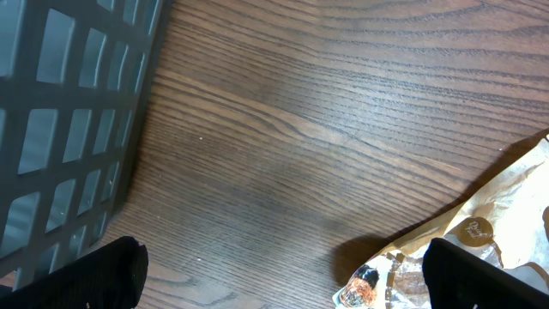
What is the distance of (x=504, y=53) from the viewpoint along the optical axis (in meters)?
0.207

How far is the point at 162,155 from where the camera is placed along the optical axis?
0.232 meters

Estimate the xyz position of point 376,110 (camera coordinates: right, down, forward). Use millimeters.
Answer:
(79, -35, 218)

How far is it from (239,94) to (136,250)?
0.155m

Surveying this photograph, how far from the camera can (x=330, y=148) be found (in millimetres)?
223

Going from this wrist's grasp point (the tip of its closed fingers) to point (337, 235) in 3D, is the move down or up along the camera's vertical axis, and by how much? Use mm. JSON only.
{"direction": "down", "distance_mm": 33}

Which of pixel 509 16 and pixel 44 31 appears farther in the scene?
pixel 509 16

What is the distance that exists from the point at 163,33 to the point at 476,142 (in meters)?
0.260

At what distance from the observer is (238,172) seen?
9.06 inches

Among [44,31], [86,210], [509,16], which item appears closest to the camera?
[44,31]

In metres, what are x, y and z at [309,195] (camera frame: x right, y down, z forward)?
(0.028, 0.033, 0.229)

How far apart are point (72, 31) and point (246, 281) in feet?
0.704

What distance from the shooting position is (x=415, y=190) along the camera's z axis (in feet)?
0.732

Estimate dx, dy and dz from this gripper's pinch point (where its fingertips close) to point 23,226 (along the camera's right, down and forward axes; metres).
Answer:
(-0.104, -0.004, 0.019)

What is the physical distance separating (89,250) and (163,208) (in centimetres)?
6.3

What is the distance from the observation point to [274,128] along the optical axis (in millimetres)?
224

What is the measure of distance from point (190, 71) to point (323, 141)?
120 millimetres

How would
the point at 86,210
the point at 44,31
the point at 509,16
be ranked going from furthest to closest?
the point at 509,16 → the point at 86,210 → the point at 44,31

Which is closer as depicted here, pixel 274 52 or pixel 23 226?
pixel 23 226

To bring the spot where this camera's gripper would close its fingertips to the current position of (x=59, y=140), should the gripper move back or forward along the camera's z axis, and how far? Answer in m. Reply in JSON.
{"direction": "forward", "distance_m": 0.024}

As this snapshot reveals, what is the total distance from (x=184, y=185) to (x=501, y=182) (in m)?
0.247

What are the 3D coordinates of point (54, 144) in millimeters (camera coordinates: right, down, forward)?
(-94, -5, 117)

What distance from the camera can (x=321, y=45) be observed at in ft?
0.703

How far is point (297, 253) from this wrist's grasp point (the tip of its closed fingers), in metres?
0.150

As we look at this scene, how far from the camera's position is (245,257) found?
0.784 feet

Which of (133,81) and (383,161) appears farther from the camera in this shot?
(383,161)

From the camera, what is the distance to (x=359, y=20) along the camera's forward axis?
0.690 feet
